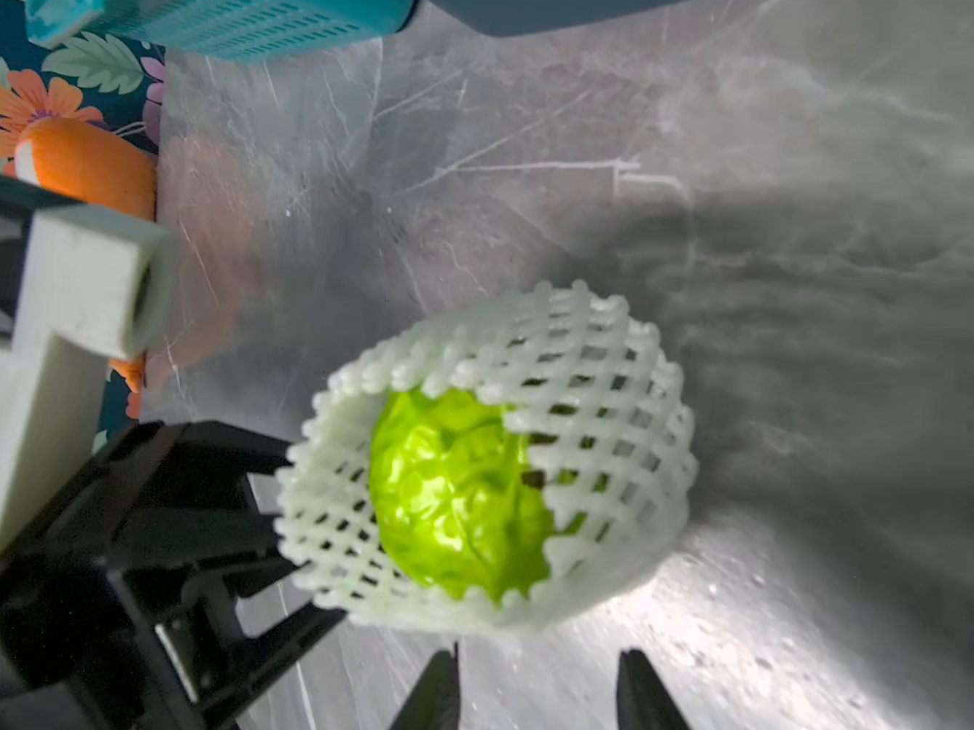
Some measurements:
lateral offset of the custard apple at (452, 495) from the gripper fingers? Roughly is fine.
15 mm left.

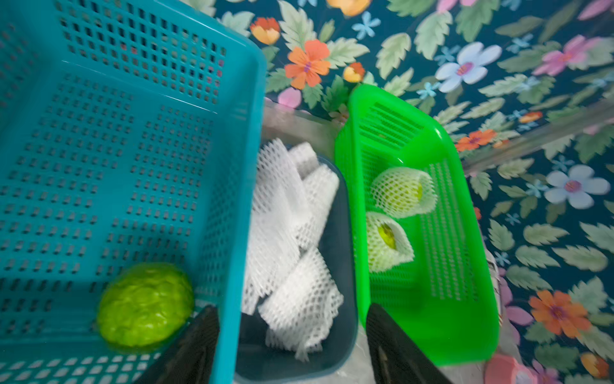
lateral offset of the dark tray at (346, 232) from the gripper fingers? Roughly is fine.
65 mm right.

